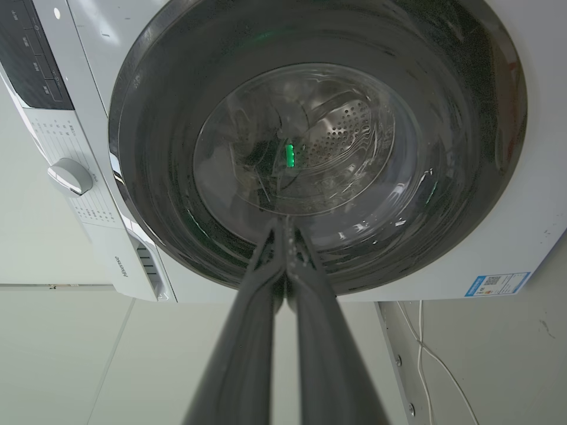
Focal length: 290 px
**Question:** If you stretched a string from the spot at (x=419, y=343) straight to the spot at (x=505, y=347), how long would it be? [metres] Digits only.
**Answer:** 0.496

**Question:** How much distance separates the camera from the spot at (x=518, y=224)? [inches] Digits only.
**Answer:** 19.1

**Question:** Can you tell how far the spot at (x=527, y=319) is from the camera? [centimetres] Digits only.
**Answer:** 62.3

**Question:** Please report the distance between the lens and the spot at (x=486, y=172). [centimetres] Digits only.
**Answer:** 36.8

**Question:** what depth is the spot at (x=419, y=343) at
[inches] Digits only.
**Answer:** 45.2

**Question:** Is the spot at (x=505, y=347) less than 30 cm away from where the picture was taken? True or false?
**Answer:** false

